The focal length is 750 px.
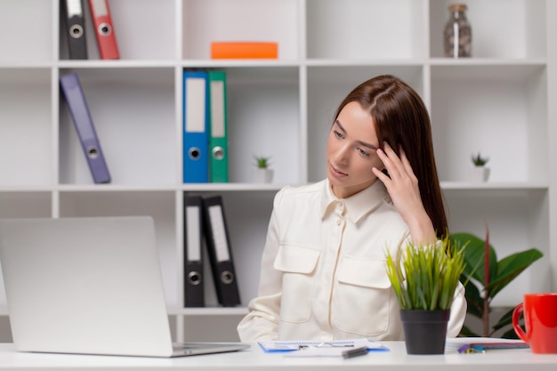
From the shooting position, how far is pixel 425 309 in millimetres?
1225

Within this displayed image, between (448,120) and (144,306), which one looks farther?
(448,120)

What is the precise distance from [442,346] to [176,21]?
1.92m

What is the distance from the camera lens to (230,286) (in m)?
2.81

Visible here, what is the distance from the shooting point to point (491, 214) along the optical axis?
10.0 ft

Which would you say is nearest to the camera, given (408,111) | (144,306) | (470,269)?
(144,306)

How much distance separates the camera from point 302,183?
279 centimetres

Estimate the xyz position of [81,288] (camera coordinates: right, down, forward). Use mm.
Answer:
(-323, 169, 1229)

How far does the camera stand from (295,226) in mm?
2029

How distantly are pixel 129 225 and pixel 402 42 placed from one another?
2129mm

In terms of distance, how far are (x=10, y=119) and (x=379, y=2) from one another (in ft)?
5.20

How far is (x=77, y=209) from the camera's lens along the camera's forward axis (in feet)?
9.95

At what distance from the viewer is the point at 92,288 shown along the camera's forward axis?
1.22 metres

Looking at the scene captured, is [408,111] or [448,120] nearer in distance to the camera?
[408,111]

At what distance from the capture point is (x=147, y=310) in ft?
3.92

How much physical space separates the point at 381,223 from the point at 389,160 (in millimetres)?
199

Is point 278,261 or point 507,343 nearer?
point 507,343

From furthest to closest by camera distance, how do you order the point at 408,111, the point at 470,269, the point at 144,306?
the point at 470,269
the point at 408,111
the point at 144,306

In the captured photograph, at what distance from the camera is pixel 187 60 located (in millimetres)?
2887

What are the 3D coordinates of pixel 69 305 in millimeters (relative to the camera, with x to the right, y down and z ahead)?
(-346, 199, 1244)

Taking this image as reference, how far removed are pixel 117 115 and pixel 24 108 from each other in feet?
1.27

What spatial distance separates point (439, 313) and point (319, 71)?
1.80 meters

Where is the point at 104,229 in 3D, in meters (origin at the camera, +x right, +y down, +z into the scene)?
(-0.28, 0.07, 1.20)
